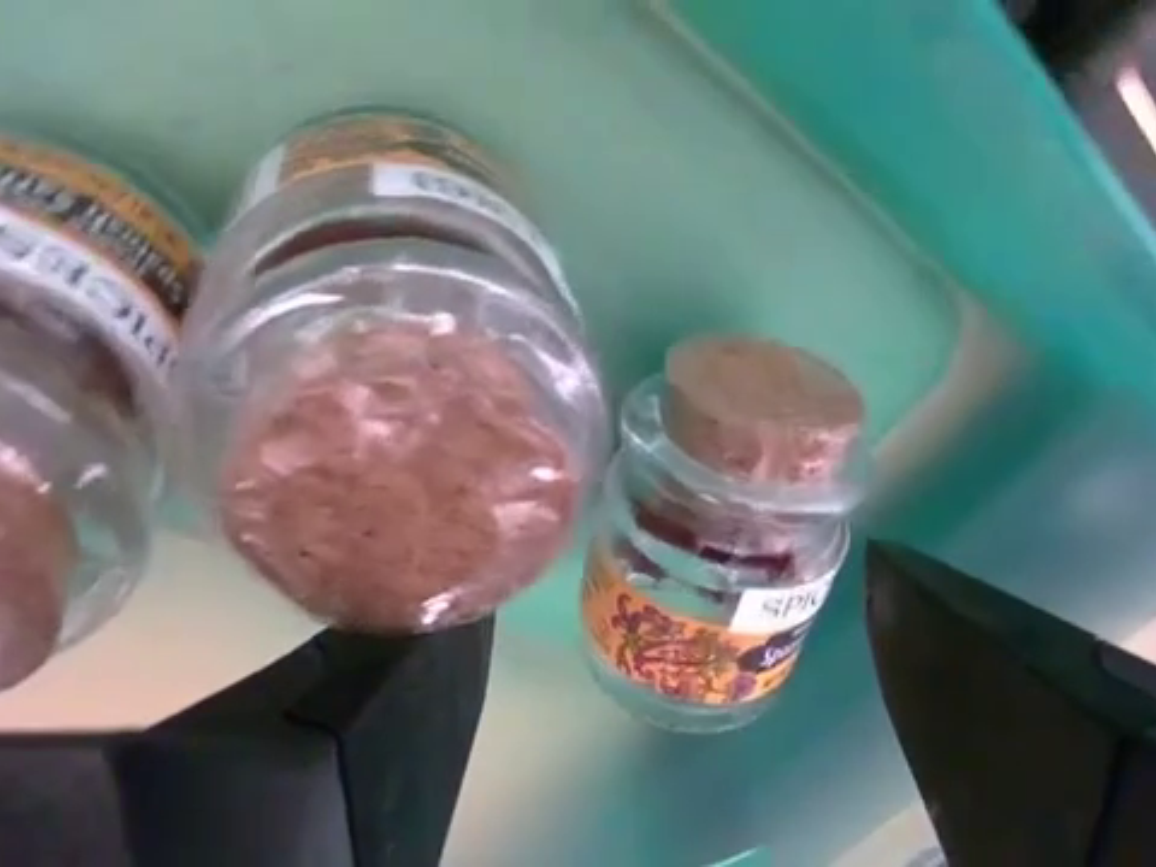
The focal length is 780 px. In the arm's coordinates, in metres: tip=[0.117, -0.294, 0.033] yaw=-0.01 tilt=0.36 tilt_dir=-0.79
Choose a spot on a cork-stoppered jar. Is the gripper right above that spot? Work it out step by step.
Cork-stoppered jar: pixel (721, 535)
Spot straight below the gripper: (665, 537)
Gap right in the picture ≈ 0.007 m
Gap up in the picture ≈ 0.002 m
Picture right, in the arm's axes = (cos(yaw), sin(yaw)) = (cos(-0.01), sin(-0.01)) = (1.000, -0.010)
Picture up, in the arm's axes = (-sin(yaw), cos(yaw)) = (0.010, 1.000)
Move = gap right · picture right + gap up · picture up = 0.007 · (1.000, -0.010) + 0.002 · (0.010, 1.000) = (0.007, 0.002) m
New position = tip + move = (0.117, -0.294) + (0.007, 0.002) = (0.124, -0.292) m
Length of the move = √(0.007² + 0.002²) = 0.007 m
Lined up (within 0.02 m)? 0.007 < 0.02, so yes
